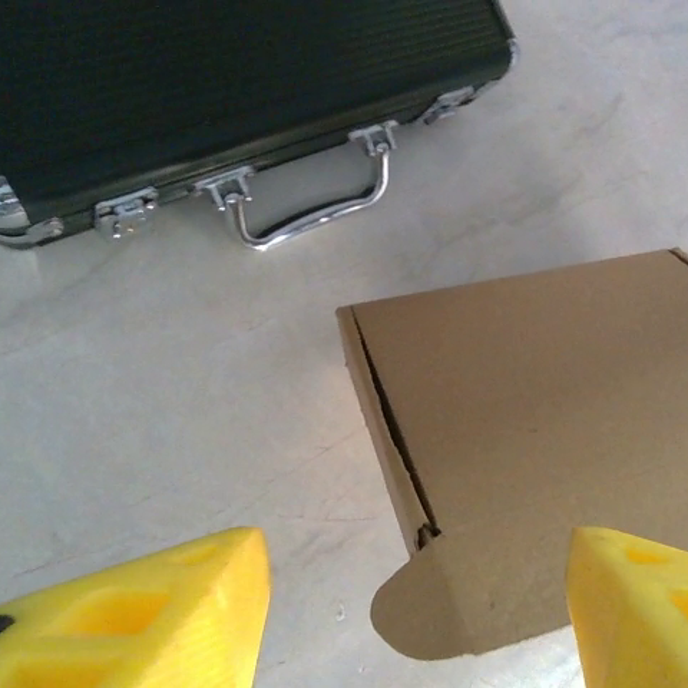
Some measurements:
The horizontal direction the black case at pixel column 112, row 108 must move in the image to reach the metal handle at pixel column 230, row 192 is right.
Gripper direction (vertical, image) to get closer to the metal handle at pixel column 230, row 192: up.
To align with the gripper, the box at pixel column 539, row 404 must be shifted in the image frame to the left.
